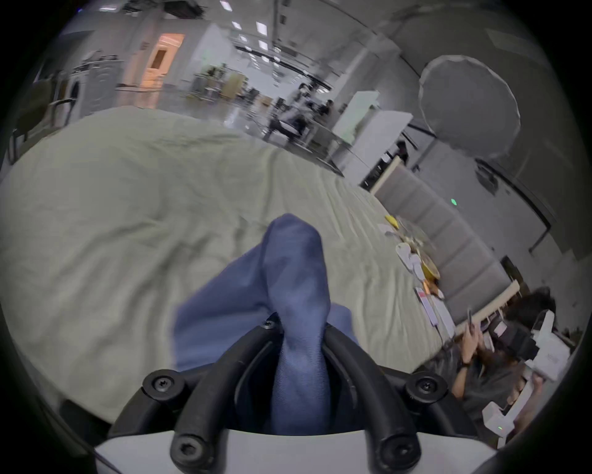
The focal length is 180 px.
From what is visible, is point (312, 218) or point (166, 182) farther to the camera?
point (312, 218)

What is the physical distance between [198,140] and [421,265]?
1062 mm

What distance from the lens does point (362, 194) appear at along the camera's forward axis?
44.47 inches

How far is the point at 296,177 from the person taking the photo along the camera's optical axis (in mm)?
703

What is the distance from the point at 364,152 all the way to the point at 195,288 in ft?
11.368

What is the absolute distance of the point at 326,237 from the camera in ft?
1.553

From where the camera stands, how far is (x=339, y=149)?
3895mm

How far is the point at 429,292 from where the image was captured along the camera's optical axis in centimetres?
59.2

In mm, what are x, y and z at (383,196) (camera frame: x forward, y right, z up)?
(1173, 641, 304)

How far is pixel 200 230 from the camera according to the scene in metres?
0.278

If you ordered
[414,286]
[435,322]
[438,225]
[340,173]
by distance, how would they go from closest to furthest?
[435,322] < [414,286] < [438,225] < [340,173]

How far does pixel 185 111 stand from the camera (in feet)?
8.256

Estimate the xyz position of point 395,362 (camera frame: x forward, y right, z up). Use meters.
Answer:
(0.272, 0.209, -0.265)

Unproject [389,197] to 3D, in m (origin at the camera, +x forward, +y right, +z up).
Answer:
(1.119, 0.663, 0.287)

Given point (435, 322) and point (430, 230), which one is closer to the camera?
point (435, 322)

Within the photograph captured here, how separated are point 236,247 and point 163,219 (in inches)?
5.68

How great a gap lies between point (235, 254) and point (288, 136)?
3.914 metres

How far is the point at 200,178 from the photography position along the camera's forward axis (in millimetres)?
378

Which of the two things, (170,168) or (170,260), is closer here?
(170,260)

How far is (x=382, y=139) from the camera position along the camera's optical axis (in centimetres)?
247.3

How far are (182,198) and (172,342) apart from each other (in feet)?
0.885

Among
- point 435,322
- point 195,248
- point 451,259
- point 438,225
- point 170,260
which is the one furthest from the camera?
point 438,225

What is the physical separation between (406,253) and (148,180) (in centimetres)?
90.3
